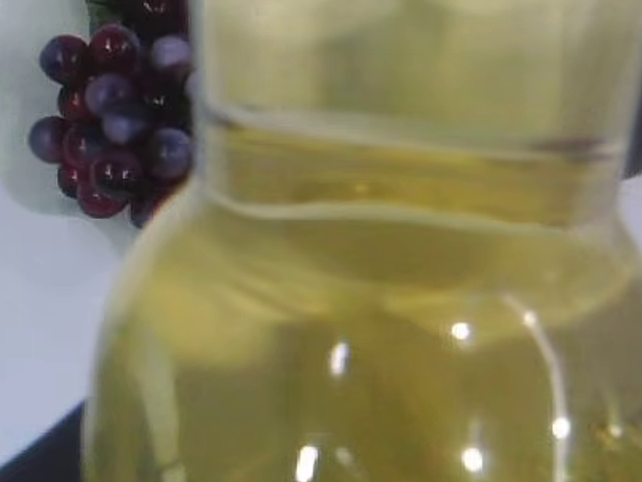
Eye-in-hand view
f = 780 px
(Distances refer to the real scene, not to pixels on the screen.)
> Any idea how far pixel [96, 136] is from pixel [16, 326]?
Roughly 9.4 centimetres.
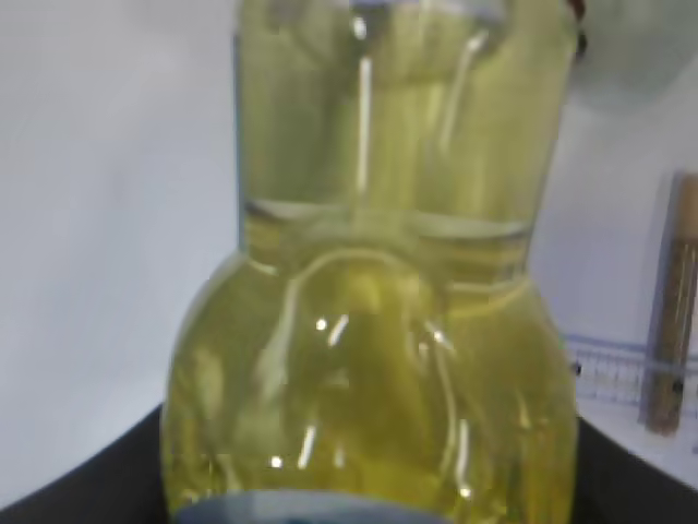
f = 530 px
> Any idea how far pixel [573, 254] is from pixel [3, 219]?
Roughly 33.6 centimetres.
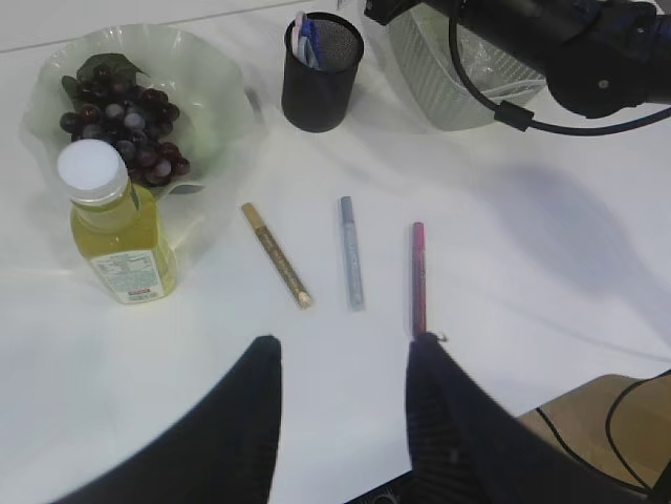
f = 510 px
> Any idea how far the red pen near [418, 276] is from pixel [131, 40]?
Roughly 41.3 centimetres.
